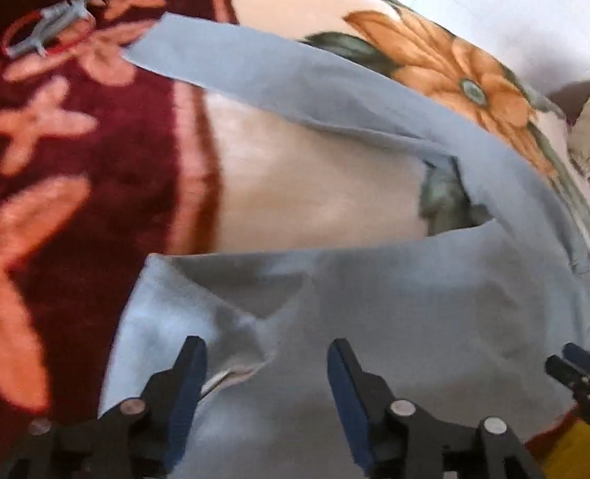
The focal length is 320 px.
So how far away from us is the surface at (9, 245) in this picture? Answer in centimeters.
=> It's roughly 13 centimeters from the lens.
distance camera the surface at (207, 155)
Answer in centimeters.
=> I'd say 21 centimeters.
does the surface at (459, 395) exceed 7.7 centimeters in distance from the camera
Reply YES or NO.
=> YES
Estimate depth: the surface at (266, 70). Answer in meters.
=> Close to 0.28 meters.
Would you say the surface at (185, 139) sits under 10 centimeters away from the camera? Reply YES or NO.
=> NO
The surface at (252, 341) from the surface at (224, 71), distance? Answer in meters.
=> I'd say 0.23 meters.
